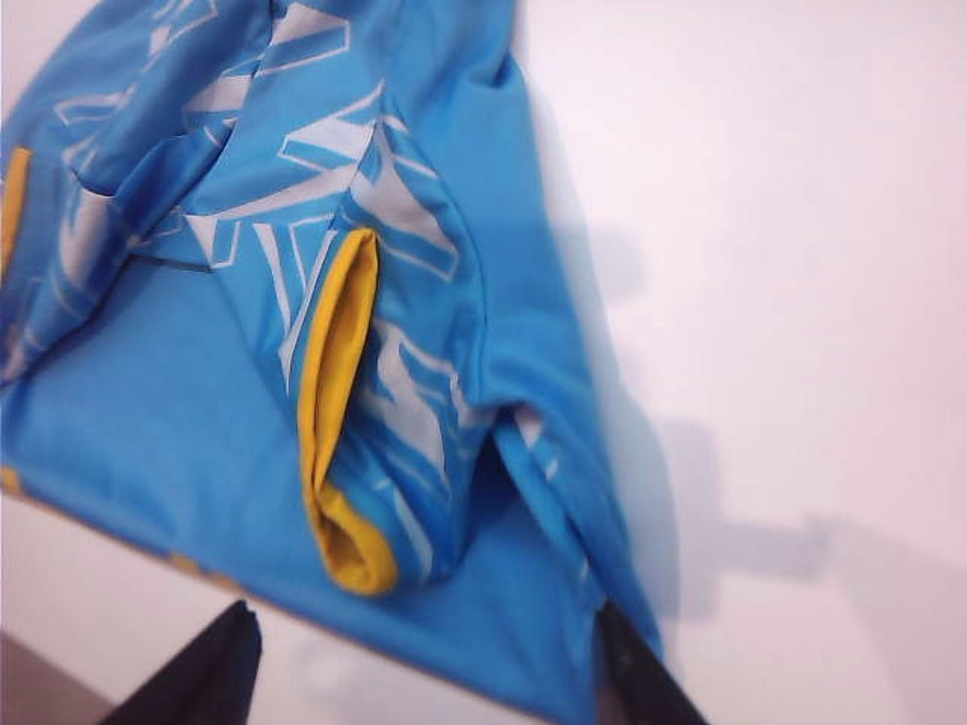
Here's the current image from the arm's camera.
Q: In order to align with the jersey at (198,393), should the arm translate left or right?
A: Relative to the gripper, the jersey at (198,393) is on the left.
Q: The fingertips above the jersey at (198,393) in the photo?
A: No.
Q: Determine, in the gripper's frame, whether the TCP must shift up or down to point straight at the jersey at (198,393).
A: To aim directly at the jersey at (198,393), the end effector must shift, in its own frame, down.
